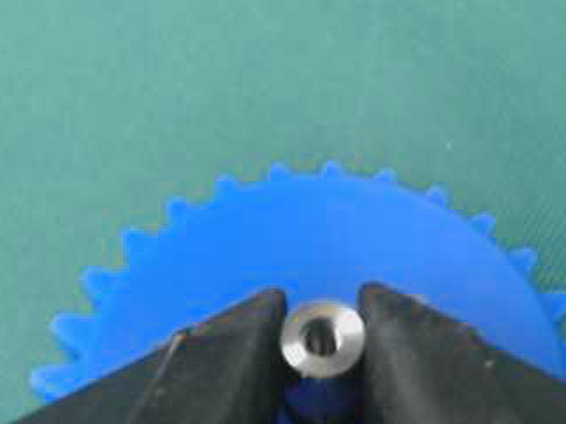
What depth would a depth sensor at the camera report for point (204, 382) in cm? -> 11.0 cm
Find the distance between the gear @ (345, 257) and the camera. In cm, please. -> 17.4 cm
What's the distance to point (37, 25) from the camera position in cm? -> 20.3 cm
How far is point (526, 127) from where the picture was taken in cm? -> 19.0 cm
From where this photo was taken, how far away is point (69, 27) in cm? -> 20.3 cm
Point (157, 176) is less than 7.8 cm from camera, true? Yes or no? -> No
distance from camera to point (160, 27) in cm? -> 20.2 cm
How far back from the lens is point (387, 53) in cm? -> 19.7 cm
